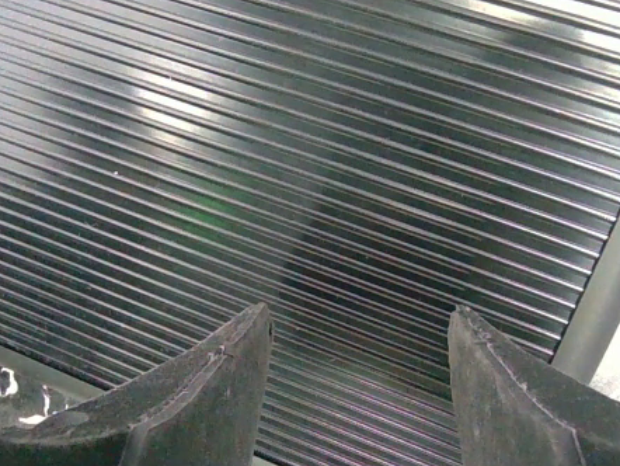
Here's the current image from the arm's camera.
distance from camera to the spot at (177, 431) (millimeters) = 79
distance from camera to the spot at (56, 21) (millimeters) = 163
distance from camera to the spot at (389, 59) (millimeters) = 134
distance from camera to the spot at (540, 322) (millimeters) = 139
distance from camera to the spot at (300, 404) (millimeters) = 173
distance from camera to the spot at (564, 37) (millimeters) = 120
